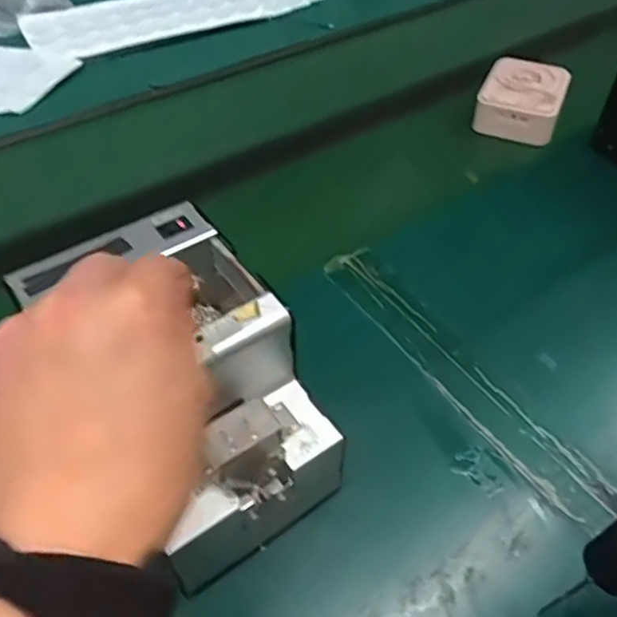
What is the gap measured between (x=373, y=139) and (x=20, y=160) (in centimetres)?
44.7

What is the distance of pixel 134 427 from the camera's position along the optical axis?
0.680ft

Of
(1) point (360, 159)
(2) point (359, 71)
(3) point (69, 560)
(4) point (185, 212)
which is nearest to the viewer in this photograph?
(3) point (69, 560)

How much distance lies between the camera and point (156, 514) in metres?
0.208

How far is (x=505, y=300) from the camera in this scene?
2.262 feet

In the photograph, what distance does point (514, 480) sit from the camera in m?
0.447

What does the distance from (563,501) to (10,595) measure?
377 mm

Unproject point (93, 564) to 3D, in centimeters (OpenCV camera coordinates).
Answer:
(-6.5, 7.8, 19.1)

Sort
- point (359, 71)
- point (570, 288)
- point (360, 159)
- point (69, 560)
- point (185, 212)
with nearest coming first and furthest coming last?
point (69, 560) < point (185, 212) < point (570, 288) < point (360, 159) < point (359, 71)

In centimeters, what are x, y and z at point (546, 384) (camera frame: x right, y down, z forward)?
(26.1, 8.3, 65.7)

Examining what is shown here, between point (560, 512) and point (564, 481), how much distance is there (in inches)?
1.02

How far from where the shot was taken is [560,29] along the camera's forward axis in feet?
4.488

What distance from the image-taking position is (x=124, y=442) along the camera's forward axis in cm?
20.5

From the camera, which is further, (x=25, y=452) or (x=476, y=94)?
(x=476, y=94)

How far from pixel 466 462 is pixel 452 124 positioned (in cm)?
43.2

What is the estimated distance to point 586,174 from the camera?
0.695 m

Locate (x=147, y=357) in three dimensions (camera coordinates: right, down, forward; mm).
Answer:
(-54, 17, 214)

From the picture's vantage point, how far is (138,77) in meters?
0.848

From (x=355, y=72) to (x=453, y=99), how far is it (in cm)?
25.0

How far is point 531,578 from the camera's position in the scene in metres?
0.402

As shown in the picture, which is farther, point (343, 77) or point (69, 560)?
point (343, 77)

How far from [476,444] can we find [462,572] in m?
0.097

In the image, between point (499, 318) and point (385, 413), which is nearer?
point (385, 413)
